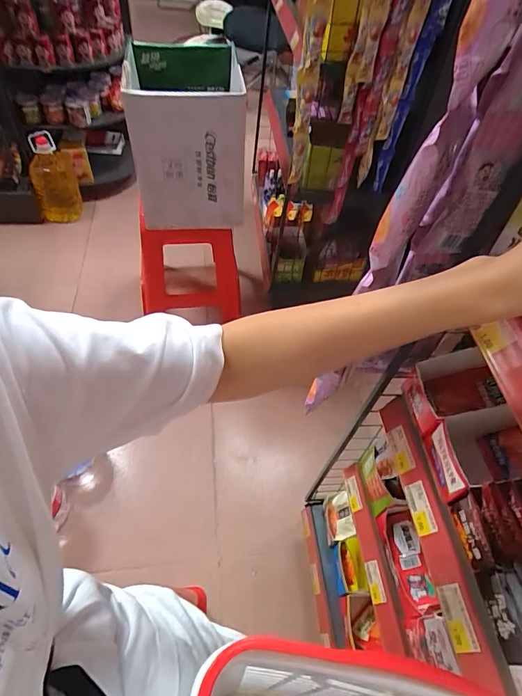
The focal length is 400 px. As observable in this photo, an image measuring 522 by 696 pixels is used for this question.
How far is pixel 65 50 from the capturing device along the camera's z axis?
127.9 centimetres

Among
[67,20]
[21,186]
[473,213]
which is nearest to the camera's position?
[473,213]

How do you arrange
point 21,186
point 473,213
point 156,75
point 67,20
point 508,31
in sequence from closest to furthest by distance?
1. point 508,31
2. point 473,213
3. point 156,75
4. point 67,20
5. point 21,186

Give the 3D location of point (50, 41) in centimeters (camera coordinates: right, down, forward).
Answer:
(-65.7, -95.6, 125.5)

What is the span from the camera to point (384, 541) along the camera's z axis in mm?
665

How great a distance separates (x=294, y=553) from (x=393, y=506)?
0.48m

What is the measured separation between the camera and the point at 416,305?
0.895 ft

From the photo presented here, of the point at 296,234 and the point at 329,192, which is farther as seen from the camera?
the point at 296,234

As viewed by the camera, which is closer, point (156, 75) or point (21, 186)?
point (156, 75)

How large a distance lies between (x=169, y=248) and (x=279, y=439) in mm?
820

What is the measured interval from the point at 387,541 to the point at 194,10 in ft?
8.74

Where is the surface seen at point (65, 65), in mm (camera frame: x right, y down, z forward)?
(-631, -911, 1294)

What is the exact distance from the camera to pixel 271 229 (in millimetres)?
1384

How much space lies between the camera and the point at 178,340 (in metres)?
0.33

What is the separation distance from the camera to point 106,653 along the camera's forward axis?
40.4 cm

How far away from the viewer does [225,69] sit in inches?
36.76

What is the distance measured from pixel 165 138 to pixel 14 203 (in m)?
0.96

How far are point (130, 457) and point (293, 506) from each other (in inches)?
18.36

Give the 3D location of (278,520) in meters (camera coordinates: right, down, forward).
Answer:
(0.048, 0.464, 1.078)

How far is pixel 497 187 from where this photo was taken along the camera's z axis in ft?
1.11

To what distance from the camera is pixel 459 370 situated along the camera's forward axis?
55.7cm

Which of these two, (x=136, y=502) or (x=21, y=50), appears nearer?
(x=136, y=502)

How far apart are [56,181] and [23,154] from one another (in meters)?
0.12
